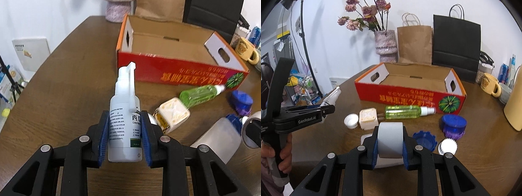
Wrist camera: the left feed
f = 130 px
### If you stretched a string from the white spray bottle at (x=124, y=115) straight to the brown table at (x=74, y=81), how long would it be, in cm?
18.8 centimetres.

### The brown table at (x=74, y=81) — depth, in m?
0.258 metres.

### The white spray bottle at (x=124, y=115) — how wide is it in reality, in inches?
1.0 inches.

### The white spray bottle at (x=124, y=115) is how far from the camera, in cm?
10.2 centimetres.

